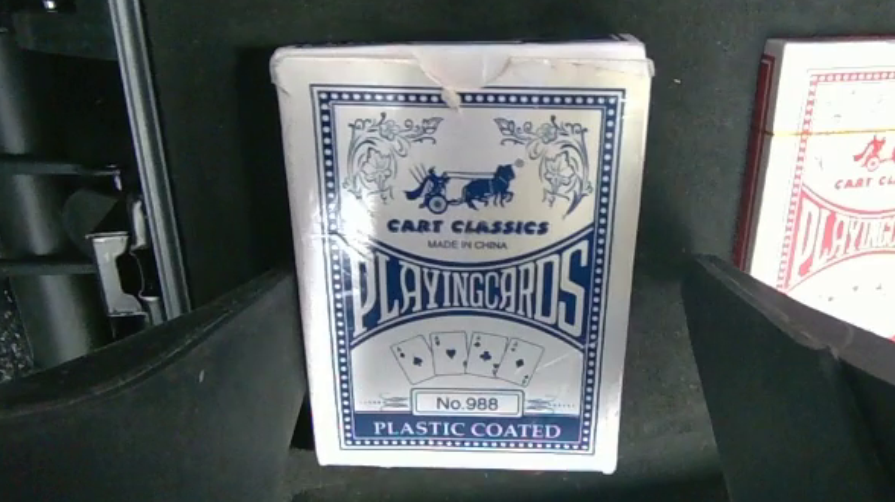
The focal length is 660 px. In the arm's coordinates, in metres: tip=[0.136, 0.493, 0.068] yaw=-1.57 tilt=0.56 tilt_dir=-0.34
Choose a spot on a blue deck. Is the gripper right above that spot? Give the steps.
Blue deck: at (463, 251)
Spot straight below the gripper: (501, 264)
Gap right in the image: about -0.012 m
Gap up in the image: about 0.015 m
Image right, in the arm's axes = (cos(yaw), sin(yaw)) = (cos(-1.57), sin(-1.57)) = (0.001, -1.000)
Image up, in the arm's axes = (-sin(yaw), cos(yaw)) = (1.000, 0.001)
Move = gap right * image right + gap up * image up = -0.012 * (0.001, -1.000) + 0.015 * (1.000, 0.001) = (0.015, 0.012) m
Target = tip + move = (0.136, 0.493) + (0.015, 0.012) = (0.151, 0.505) m
Length of the move = sqrt(0.015^2 + 0.012^2) = 0.019 m
Lined up (within 0.02 m)? 0.019 < 0.02, so yes
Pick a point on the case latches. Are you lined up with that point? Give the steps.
Case latches: at (17, 189)
Spot straight below the gripper: (501, 264)
Gap right in the image: about -0.106 m
Gap up in the image: about 0.017 m
Image right, in the arm's axes = (cos(yaw), sin(yaw)) = (cos(-1.57), sin(-1.57)) = (0.001, -1.000)
Image up, in the arm's axes = (-sin(yaw), cos(yaw)) = (1.000, 0.001)
Move = gap right * image right + gap up * image up = -0.106 * (0.001, -1.000) + 0.017 * (1.000, 0.001) = (0.017, 0.106) m
Target = tip + move = (0.136, 0.493) + (0.017, 0.106) = (0.153, 0.599) m
Length of the move = sqrt(0.017^2 + 0.106^2) = 0.107 m
Lined up (within 0.02 m)? 0.107 >= 0.02, so no
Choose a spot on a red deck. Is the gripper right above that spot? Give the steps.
Red deck: at (882, 189)
Spot straight below the gripper: (501, 264)
Gap right in the image: about 0.088 m
Gap up in the image: about 0.016 m
Image right, in the arm's axes = (cos(yaw), sin(yaw)) = (cos(-1.57), sin(-1.57)) = (0.001, -1.000)
Image up, in the arm's axes = (-sin(yaw), cos(yaw)) = (1.000, 0.001)
Move = gap right * image right + gap up * image up = 0.088 * (0.001, -1.000) + 0.016 * (1.000, 0.001) = (0.016, -0.088) m
Target = tip + move = (0.136, 0.493) + (0.016, -0.088) = (0.152, 0.405) m
Length of the move = sqrt(0.016^2 + (-0.088)^2) = 0.089 m
Lined up (within 0.02 m)? 0.089 >= 0.02, so no
